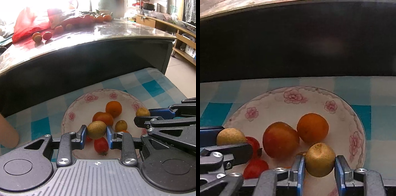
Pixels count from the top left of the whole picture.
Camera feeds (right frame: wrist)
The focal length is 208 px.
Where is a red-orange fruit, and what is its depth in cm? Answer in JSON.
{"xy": [280, 140], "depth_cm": 21.9}
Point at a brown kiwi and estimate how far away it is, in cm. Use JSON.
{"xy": [231, 136], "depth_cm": 16.7}
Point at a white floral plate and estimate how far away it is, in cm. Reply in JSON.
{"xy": [344, 113], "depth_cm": 24.6}
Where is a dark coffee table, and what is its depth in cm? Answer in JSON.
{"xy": [344, 2], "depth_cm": 21.6}
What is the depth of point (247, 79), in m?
0.353
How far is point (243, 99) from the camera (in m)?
0.329
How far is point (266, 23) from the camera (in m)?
0.257
